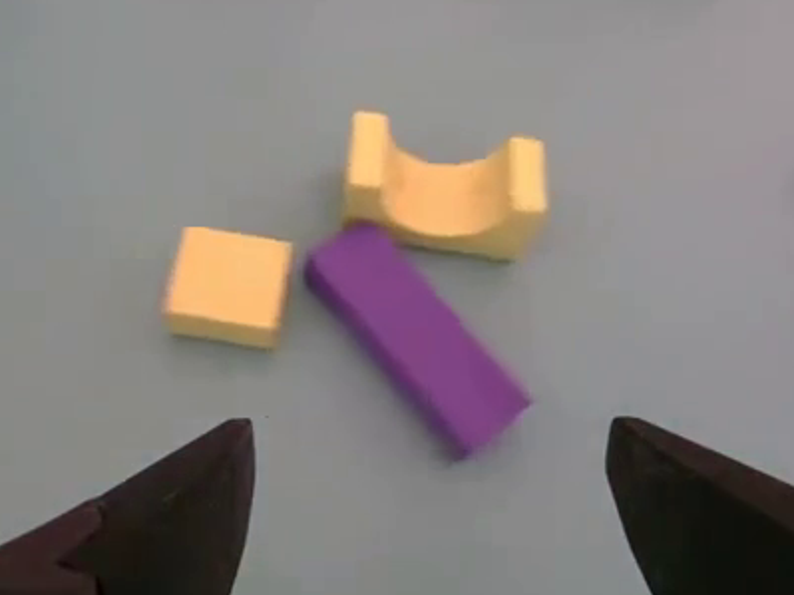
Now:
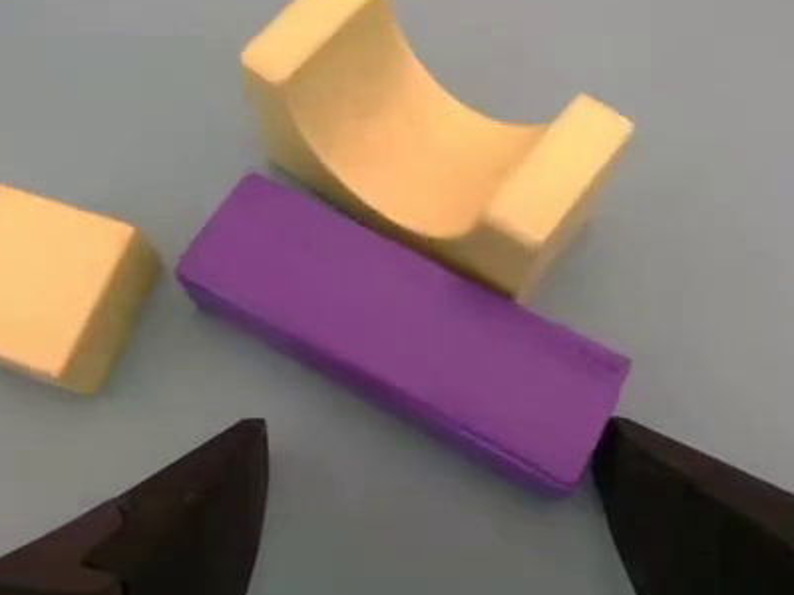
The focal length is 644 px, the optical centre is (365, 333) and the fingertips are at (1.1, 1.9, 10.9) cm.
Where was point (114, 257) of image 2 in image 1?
[283, 261]
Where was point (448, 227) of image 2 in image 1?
[472, 226]
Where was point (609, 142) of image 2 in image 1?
[537, 154]
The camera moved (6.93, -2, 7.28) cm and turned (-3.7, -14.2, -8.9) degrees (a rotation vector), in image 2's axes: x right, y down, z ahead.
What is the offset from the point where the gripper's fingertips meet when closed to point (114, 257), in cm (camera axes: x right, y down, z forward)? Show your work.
Match in image 1: (283, 261)
Lens distortion: small
With the camera's turn undone = (283, 261) rotated by (3.7, 14.2, 8.9) degrees = (458, 219)
Parallax in x = 458 − 114 = 344 px
Pixels from centre = 458 − 365 = 93 px
Depth = (focal length × move right − pixels from centre × move ahead) / parallax = (644 × 6.93 − 93 × 7.28) / 344 = (4462.92 − 677.04) / 344 = 3785.88 / 344 = 11.0 cm
Right of the camera = (x − centre x) × depth / focal length = (114 − 365) × 11.0 / 644 = -4.3 cm
Down from the camera = (y − centre y) × depth / focal length = (257 − 333) × 11.0 / 644 = -1.3 cm
Offset = (right, down, depth) − fingertips = (-4.3, -1.3, 11.0) − (1.1, 1.9, 10.9) = (-5.4, -3.2, 0.1) cm
Would the fingertips close on that exact spot? no
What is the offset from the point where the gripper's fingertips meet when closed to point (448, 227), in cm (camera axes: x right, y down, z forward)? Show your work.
Match in image 1: (472, 226)
Lens distortion: small
With the camera's turn undone = (472, 226) rotated by (3.7, 14.2, 8.9) degrees = (670, 205)
Parallax in x = 670 − 448 = 222 px
Pixels from centre = 670 − 365 = 305 px
Depth = (focal length × move right − pixels from centre × move ahead) / parallax = (644 × 6.93 − 305 × 7.28) / 222 = (4462.92 − 2220.4) / 222 = 2242.52 / 222 = 10.1 cm
Right of the camera = (x − centre x) × depth / focal length = (448 − 365) × 10.1 / 644 = 1.3 cm
Down from the camera = (y − centre y) × depth / focal length = (227 − 333) × 10.1 / 644 = -1.7 cm
Offset = (right, down, depth) − fingertips = (1.3, -1.7, 10.1) − (1.1, 1.9, 10.9) = (0.2, -3.6, -0.8) cm
Would the fingertips close on that exact spot? no
